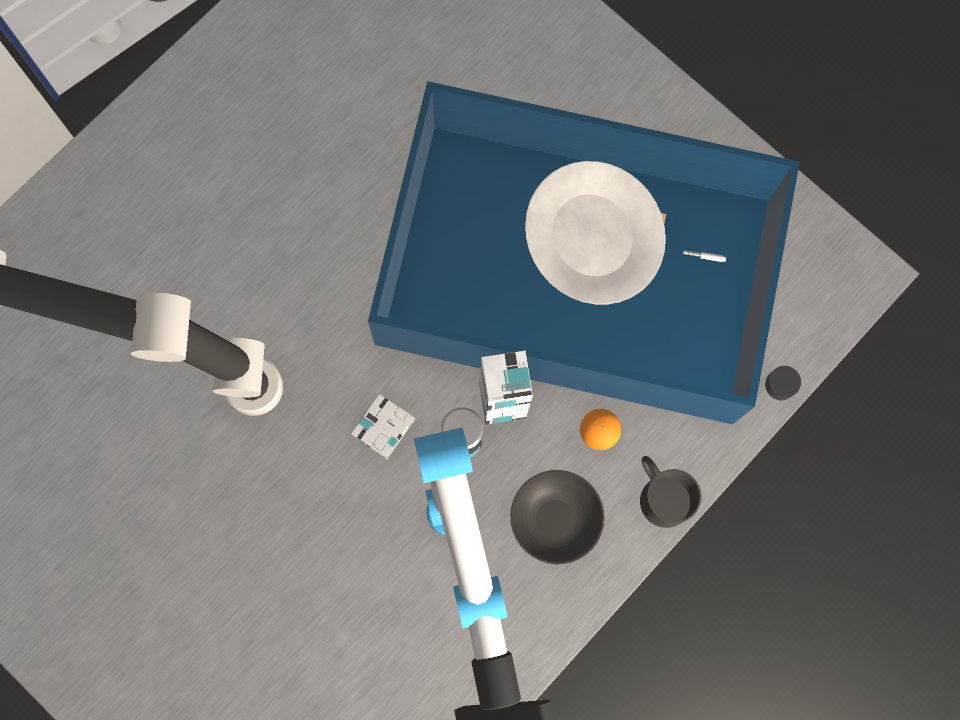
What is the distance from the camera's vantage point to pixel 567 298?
224.1 cm

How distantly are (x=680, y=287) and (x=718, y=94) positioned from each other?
107.0cm

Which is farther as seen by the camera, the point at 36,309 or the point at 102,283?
the point at 102,283

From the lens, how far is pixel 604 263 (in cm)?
218.9

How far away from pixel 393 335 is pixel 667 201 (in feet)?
1.743

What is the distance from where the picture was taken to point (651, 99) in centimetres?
231.9

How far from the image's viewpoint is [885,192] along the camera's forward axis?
122.96 inches

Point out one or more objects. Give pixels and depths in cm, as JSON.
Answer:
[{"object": "cap", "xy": [783, 383], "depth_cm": 218.9}, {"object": "bowl", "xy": [557, 517], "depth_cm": 216.5}]

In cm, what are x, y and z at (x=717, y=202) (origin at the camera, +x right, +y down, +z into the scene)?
(40.1, -26.6, 227.9)

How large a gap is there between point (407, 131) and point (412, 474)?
1.923 ft

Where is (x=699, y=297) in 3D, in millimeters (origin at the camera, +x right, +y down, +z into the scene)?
(365, -104, 2245)

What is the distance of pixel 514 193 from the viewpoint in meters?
2.277

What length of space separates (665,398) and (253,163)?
0.797m

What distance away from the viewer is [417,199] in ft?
7.455

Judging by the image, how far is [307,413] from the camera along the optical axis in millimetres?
2198

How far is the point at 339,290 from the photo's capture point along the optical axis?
2241 millimetres
